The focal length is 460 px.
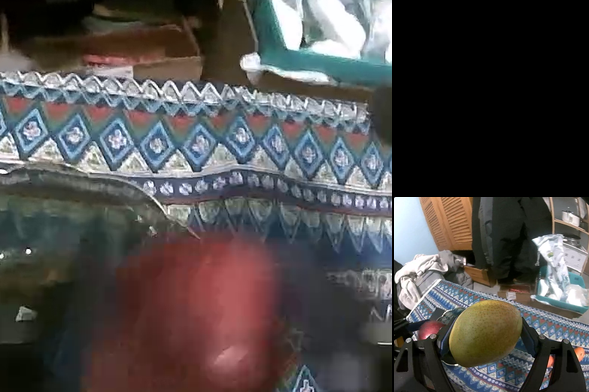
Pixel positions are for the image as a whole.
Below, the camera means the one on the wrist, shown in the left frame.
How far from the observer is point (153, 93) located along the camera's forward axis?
1.317 feet

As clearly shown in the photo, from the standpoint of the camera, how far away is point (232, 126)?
1.268 ft

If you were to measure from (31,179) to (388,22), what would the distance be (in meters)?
0.52

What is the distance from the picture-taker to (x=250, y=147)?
1.245 ft

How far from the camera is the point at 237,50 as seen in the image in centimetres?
62.2

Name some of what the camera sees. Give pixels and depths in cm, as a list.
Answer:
- red apple [182,345]: 9.1 cm

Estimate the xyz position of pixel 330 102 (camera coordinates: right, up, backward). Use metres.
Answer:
(0.133, 0.089, -0.434)

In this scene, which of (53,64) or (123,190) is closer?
(123,190)

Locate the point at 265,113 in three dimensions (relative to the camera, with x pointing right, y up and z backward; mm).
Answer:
(63, 74, -407)

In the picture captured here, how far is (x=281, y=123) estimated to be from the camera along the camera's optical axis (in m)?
0.41

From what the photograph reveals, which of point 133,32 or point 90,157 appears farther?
point 133,32

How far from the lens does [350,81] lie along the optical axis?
0.56 m

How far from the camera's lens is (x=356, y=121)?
1.421 feet

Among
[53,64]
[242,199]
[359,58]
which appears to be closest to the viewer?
[242,199]

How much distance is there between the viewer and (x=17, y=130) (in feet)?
1.19

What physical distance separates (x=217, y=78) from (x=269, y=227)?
1.331ft

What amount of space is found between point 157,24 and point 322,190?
52.6 centimetres

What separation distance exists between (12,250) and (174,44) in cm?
55.4
